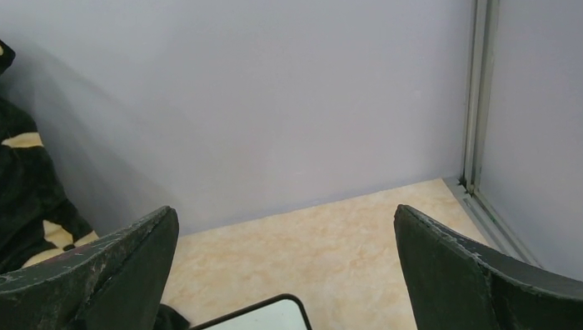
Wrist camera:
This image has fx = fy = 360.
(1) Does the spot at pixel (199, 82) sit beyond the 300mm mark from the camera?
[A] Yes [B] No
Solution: A
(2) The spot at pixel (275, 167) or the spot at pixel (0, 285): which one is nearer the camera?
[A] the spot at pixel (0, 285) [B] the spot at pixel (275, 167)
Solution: A
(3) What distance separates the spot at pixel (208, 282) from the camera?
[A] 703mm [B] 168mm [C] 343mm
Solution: A
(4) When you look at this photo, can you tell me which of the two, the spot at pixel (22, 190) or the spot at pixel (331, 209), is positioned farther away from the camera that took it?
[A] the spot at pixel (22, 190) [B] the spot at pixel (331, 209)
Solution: B
